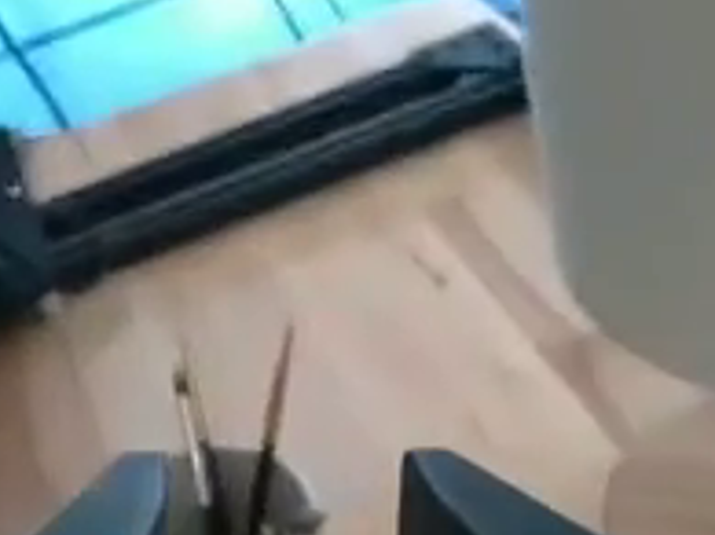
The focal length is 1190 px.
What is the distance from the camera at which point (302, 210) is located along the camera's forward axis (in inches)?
27.92

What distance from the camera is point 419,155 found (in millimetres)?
731

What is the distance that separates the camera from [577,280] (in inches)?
13.86

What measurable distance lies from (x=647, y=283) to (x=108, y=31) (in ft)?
9.049

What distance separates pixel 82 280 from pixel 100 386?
0.304 feet

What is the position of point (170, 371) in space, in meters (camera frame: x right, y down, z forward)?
(-0.100, 0.055, 0.618)

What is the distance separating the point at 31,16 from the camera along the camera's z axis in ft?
10.065

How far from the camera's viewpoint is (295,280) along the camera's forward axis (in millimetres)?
658

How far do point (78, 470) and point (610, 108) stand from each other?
1.214 ft

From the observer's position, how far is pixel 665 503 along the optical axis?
460 millimetres

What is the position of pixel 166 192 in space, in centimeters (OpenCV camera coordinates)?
(-12.2, -4.8, 74.4)

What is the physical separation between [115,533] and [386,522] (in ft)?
1.462

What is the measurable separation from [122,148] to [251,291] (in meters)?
0.199

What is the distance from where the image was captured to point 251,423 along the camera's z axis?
22.76 inches

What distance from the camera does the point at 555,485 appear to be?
1.701 ft

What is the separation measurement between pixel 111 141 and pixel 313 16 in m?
1.990

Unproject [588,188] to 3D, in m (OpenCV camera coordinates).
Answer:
(0.058, -0.020, 0.318)

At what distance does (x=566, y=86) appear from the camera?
0.987 feet
